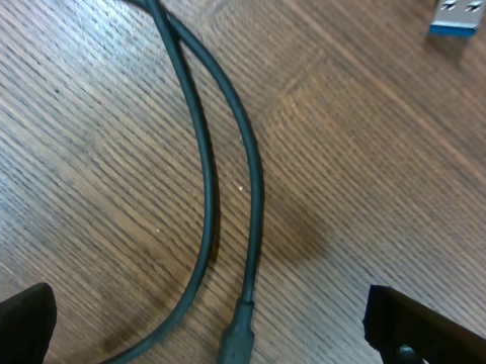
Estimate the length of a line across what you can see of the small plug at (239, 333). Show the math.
Actual span ≈ 1.0 cm
Opposite edges: (225, 330), (253, 336)
Span in pixels = √((253 - 225)² + (336 - 330)²) = 29 px
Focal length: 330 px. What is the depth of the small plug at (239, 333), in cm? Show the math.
Distance = focal length · actual span / span in pixels = 330 · 1.0 / 29 = 11.4 cm
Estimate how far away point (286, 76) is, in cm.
11.0
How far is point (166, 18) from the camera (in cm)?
10.8
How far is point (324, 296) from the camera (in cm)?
11.9
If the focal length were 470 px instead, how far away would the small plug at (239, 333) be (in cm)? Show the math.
Distance = focal length · actual span / span in pixels = 470 · 1.0 / 29 = 16.2 cm
